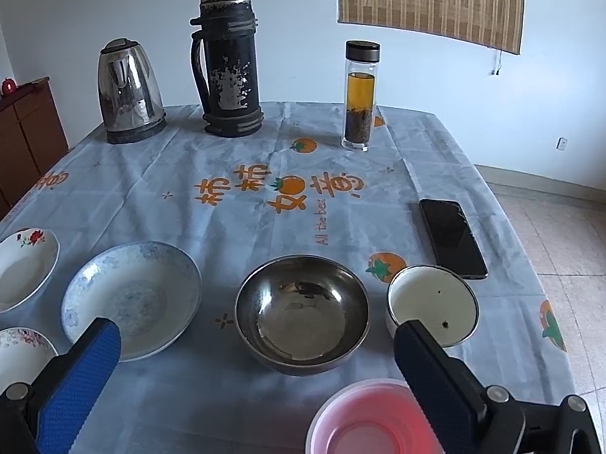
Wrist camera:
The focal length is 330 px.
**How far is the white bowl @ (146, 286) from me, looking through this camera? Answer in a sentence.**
The camera is 39.4 cm from the white bowl @ (146, 286).

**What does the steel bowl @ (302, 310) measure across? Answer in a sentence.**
My estimate is 12.5 cm.

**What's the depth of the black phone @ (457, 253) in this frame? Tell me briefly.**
About 39.9 cm from the camera.

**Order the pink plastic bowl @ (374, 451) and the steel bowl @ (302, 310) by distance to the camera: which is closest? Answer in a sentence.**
The pink plastic bowl is in front.

